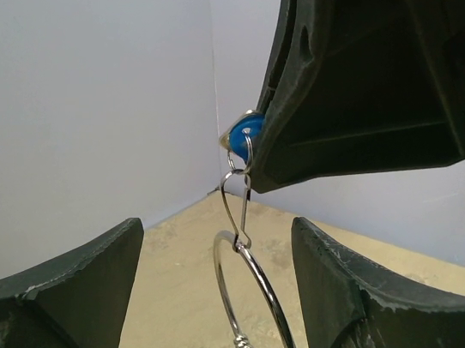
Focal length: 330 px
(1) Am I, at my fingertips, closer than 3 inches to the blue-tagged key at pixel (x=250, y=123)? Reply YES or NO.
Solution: YES.
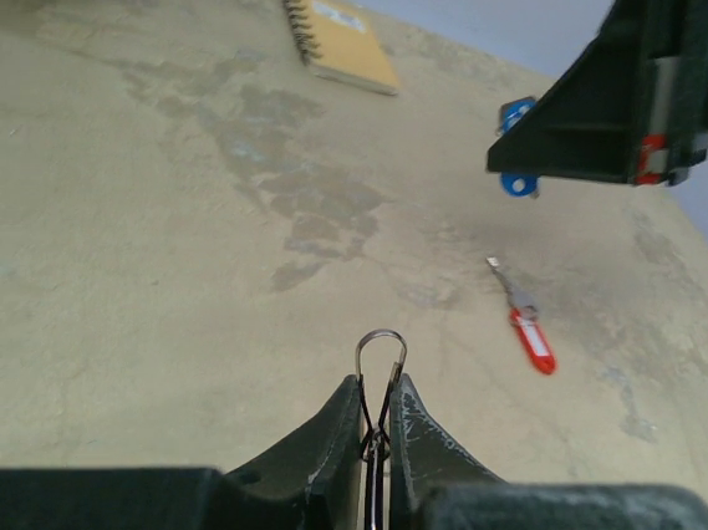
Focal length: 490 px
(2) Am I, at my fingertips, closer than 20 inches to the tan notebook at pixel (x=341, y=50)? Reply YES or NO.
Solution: YES.
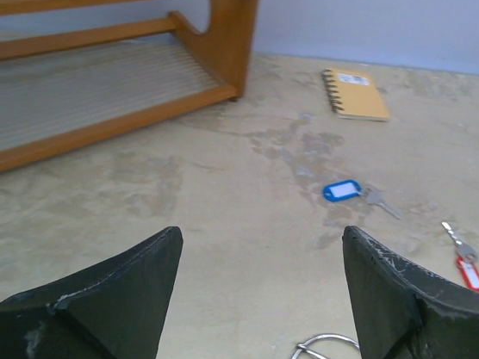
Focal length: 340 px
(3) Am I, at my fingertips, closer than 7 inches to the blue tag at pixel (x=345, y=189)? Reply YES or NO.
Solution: NO.
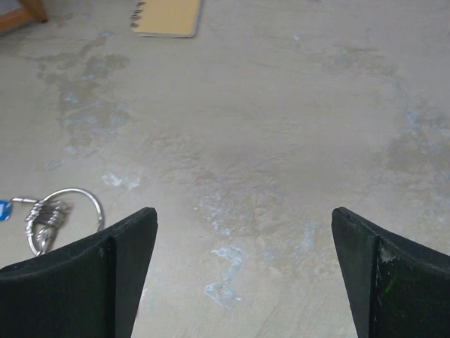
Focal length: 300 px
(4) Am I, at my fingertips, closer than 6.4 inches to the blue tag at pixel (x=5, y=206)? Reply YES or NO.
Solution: NO.
